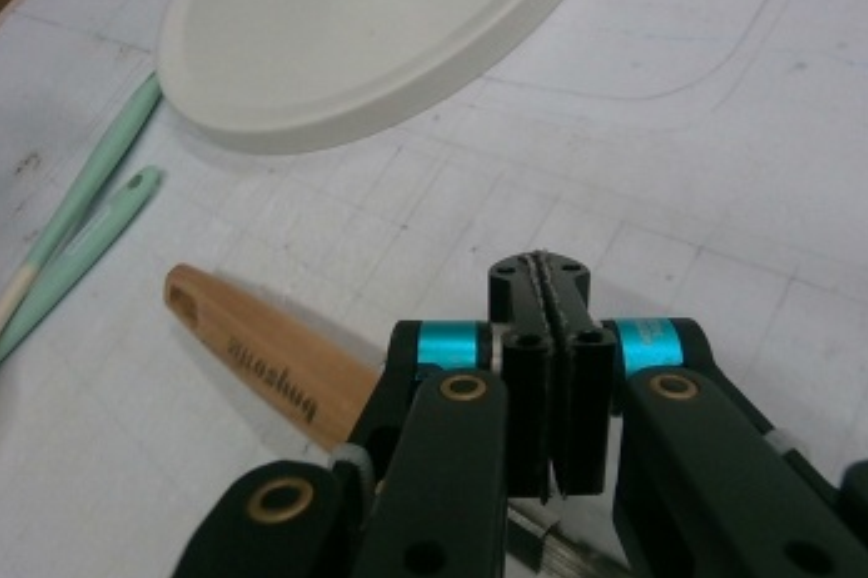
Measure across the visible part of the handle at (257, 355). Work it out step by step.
Physical span ~ 2.1 cm
Endpoints: (242, 380), (283, 314)
Span in pixels = sqrt((283 - 242)**2 + (380 - 314)**2) = 78 px
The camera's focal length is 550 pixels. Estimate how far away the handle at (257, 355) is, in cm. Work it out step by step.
Distance = focal length * physical span / span in pixels = 550 * 2.1 / 78 = 14.8 cm
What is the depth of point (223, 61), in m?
0.218
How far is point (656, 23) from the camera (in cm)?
15.7
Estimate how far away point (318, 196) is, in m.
0.179
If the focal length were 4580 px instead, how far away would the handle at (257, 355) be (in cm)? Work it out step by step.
Distance = focal length * physical span / span in pixels = 4580 * 2.1 / 78 = 123.3 cm
